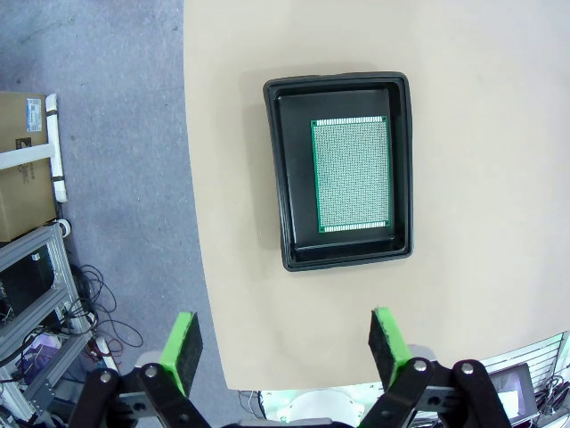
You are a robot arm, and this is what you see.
Which would the camera see as farther away: the point at (40, 186) or the table at pixel (462, 134)?

the point at (40, 186)

Looking at this photo, what's the depth of the point at (212, 218)? Use mm. Roughly is fine.

~345 millimeters

Say which is nearer to the lens: the point at (440, 349) or the ESD tray at pixel (293, 196).

the ESD tray at pixel (293, 196)

Between the point at (250, 241) and the point at (201, 325), what's closest to the camera?

the point at (250, 241)

Say the depth of the point at (320, 275). Use mm. Roughly is fine.

~365 millimeters

